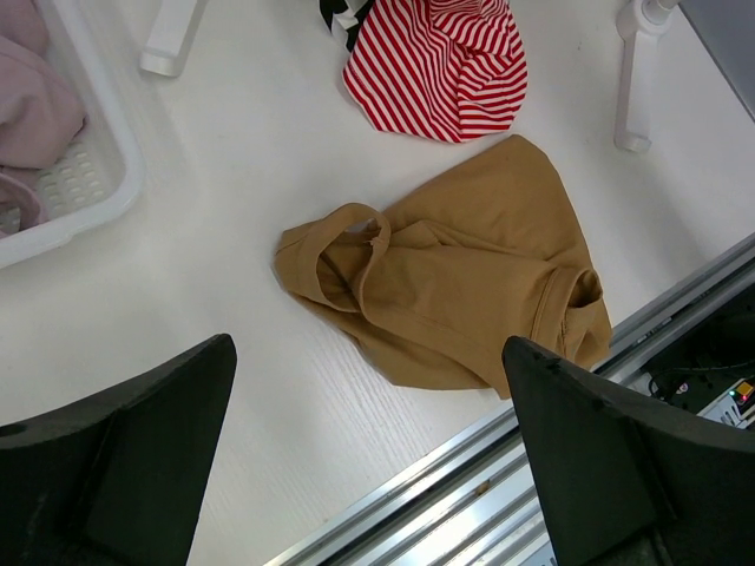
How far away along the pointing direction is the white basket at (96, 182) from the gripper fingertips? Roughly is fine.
241 mm

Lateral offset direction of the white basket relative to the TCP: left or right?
Left

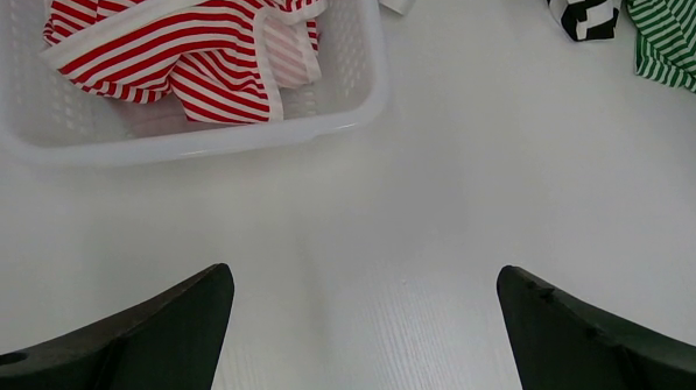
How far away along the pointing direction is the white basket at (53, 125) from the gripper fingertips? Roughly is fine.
178 mm

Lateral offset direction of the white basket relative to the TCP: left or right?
Left

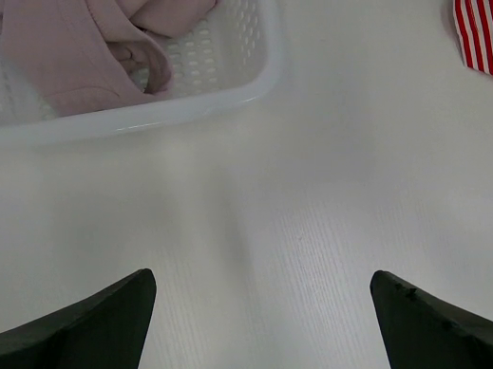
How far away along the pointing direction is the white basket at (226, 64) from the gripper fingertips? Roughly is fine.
270 mm

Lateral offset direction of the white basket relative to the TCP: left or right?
Left

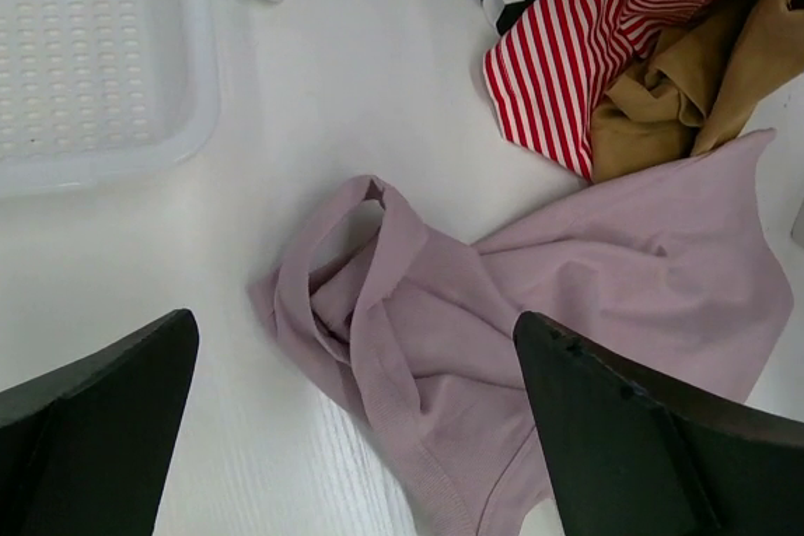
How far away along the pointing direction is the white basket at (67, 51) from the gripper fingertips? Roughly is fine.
249 mm

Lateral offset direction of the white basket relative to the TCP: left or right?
Left

